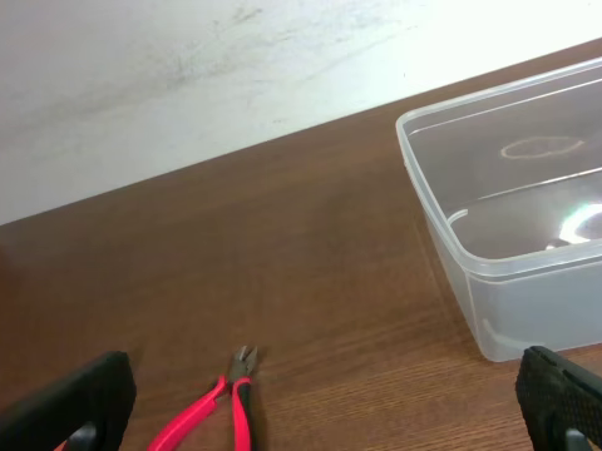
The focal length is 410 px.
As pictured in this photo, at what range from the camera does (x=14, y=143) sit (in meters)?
0.610

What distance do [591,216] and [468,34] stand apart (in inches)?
13.66

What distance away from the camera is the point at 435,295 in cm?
29.5

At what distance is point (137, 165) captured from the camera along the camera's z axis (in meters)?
0.637

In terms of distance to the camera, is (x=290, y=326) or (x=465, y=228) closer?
(x=290, y=326)

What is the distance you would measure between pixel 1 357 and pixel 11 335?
0.100 feet

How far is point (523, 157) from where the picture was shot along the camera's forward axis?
0.334 metres

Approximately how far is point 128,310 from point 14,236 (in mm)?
358

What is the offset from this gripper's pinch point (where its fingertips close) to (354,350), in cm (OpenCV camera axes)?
(3.1, 5.3, 18.6)

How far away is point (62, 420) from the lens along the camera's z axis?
0.241 feet

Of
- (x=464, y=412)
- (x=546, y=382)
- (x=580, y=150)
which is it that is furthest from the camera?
(x=580, y=150)

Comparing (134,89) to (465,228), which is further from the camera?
(134,89)

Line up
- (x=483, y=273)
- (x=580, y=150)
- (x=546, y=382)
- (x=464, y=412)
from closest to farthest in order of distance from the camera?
(x=546, y=382), (x=483, y=273), (x=464, y=412), (x=580, y=150)

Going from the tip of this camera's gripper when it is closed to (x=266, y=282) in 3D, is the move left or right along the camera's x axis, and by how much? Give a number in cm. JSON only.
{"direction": "left", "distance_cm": 3.6}

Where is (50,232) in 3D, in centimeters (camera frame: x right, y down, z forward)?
(-35.4, 1.0, 60.1)

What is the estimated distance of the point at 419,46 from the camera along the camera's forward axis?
54.8 centimetres

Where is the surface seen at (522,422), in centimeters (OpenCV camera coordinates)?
(11.9, 10.6, 20.9)

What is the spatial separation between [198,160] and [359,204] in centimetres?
31.8

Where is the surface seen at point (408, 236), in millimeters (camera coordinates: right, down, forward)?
(95, 9, 356)

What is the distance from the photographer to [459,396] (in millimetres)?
231

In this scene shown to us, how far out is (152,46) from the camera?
540mm

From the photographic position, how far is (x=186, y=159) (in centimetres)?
63.4

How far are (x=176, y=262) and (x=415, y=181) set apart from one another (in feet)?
0.938

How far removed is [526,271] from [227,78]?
48.9 centimetres

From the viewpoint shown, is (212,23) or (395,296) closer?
(395,296)

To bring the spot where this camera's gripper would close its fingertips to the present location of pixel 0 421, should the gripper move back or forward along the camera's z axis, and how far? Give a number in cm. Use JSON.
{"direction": "back", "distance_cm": 3.0}

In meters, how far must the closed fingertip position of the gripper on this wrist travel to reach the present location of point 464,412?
0.171
